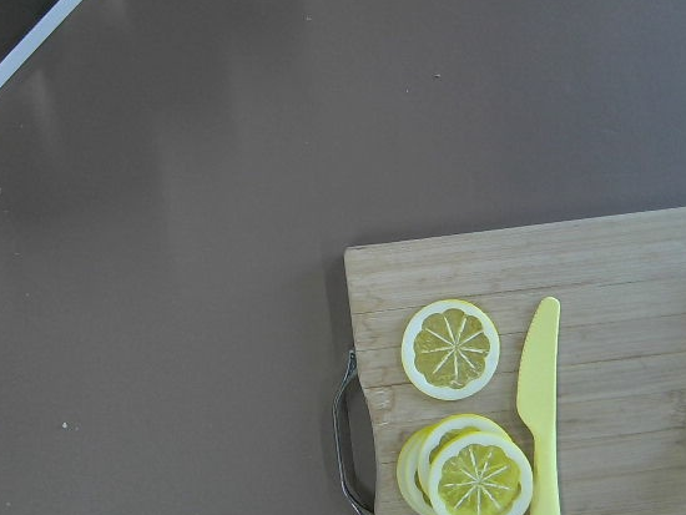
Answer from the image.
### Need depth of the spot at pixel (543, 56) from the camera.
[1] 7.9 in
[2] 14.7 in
[2]

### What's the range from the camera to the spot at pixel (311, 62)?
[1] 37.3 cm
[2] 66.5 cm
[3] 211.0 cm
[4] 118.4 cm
[1]

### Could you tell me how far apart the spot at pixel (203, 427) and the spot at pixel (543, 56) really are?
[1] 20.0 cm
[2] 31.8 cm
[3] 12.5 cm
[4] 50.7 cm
[2]

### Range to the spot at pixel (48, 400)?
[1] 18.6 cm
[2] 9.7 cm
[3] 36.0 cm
[3]

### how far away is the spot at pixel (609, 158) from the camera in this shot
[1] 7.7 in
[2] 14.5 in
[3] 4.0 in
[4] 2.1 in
[2]

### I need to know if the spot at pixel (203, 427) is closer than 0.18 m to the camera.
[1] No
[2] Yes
[1]

